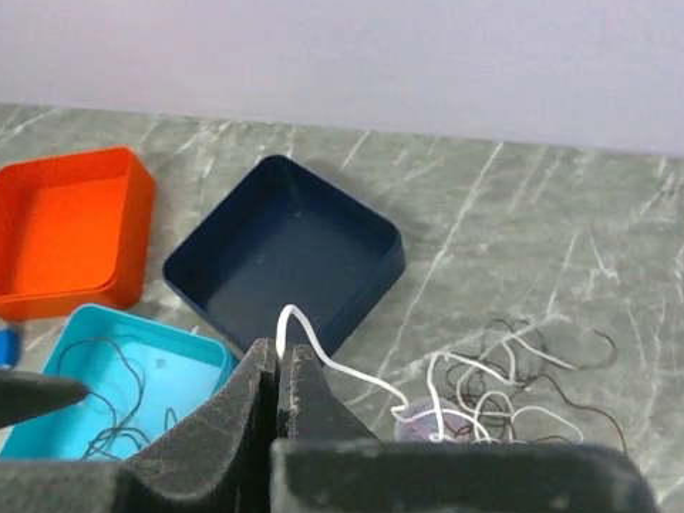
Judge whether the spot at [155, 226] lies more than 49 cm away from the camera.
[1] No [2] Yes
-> 2
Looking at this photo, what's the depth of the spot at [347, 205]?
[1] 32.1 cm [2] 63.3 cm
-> 2
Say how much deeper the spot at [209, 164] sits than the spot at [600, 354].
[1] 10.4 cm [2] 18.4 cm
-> 2
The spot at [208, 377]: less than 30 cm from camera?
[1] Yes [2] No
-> 2
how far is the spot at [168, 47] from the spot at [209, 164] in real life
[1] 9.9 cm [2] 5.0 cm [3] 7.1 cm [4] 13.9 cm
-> 4
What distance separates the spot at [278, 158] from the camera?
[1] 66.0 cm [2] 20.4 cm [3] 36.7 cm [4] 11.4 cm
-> 1
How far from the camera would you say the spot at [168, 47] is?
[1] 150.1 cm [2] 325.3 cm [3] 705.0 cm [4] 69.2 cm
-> 4
